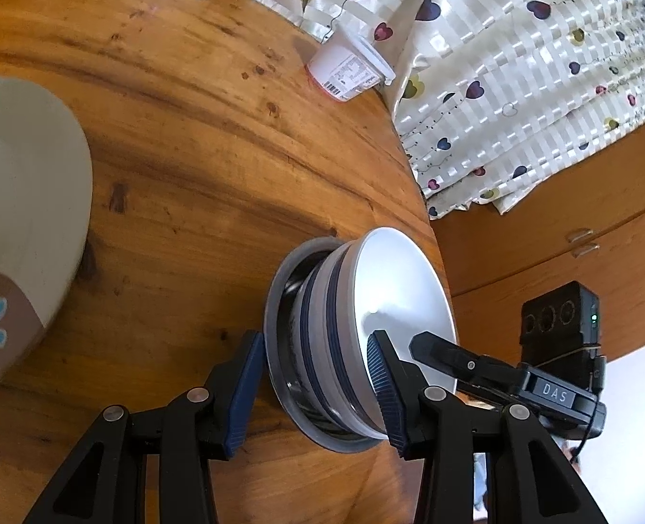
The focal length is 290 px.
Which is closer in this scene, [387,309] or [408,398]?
[408,398]

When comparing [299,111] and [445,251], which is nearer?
[299,111]

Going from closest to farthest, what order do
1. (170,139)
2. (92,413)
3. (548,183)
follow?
(92,413) < (170,139) < (548,183)

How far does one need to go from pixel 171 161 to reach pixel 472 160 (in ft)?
3.129

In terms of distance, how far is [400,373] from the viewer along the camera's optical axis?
0.087 meters

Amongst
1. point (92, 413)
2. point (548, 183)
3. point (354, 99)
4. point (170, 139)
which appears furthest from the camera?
point (548, 183)

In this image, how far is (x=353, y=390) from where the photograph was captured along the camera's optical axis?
0.109 m

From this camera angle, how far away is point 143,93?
15.7 cm

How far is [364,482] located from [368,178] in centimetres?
32.7

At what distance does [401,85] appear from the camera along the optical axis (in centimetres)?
52.2

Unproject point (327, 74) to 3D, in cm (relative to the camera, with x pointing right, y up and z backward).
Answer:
(1.0, 26.2, -34.8)

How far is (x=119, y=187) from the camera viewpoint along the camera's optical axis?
130 millimetres

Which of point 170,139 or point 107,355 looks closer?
point 107,355

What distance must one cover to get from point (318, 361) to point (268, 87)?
11.13 inches

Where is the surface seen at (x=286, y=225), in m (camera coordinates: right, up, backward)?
(-0.027, 0.027, -0.217)

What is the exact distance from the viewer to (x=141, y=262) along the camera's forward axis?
0.426 feet

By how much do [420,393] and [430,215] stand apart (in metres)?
1.061

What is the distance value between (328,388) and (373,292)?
0.072 metres

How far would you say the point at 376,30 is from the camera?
0.487 meters

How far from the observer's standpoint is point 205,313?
0.483ft

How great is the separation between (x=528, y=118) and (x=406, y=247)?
34.65 inches

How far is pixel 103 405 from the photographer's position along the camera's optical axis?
3.58 inches

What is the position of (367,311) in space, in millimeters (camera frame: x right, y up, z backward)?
(26, -29, -169)
